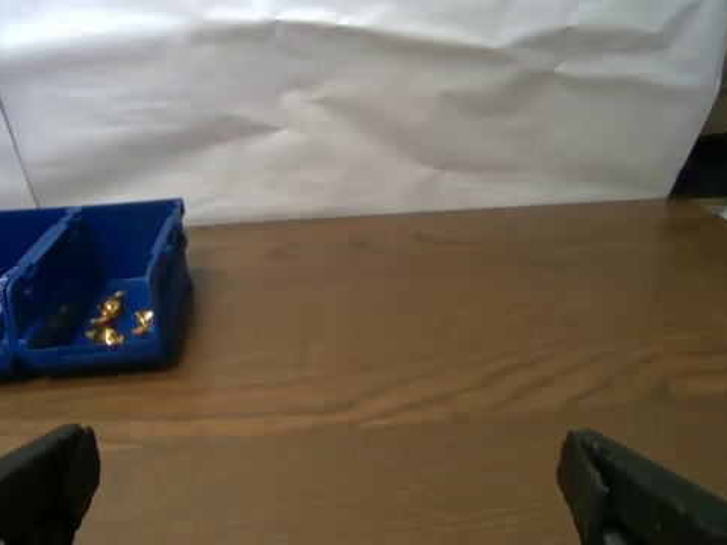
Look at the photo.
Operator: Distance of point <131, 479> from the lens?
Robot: 11 inches
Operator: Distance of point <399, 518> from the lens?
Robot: 11 inches
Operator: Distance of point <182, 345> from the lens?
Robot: 16 inches
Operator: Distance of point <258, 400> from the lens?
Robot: 14 inches
